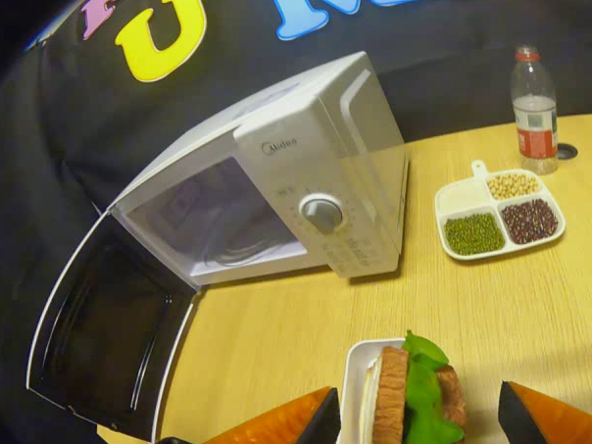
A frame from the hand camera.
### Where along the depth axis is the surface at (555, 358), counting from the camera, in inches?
7 in.

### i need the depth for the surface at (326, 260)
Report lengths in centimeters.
36 cm.

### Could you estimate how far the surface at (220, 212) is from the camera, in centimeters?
69 cm.

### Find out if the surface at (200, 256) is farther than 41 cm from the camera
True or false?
True.

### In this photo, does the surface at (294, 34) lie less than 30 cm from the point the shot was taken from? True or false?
False.

